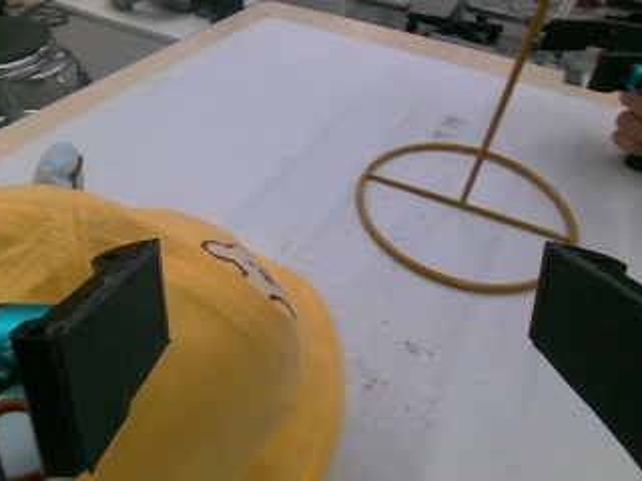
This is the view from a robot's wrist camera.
Operator: I'm checking: the spot at pixel column 338, row 257 further than 10 centimetres from the camera? Answer yes or no.
Robot: Yes
Operator: Let me know the depth of the spot at pixel column 630, row 245.
Robot: 31.5 centimetres
Operator: Which sits in front relative to the camera, the spot at pixel column 510, row 391 or the spot at pixel column 165, row 29?
Robot: The spot at pixel column 510, row 391
Operator: From where the camera sits, does the spot at pixel column 322, row 395 lie nearer than the spot at pixel column 229, row 151? Answer yes or no.
Robot: Yes
Operator: For this image, determine the depth of the spot at pixel column 418, row 177.
Robot: 35.5 centimetres
Operator: What is the Euclidean distance between the spot at pixel column 322, row 395 and the spot at pixel column 165, row 29?
Robot: 222.7 centimetres
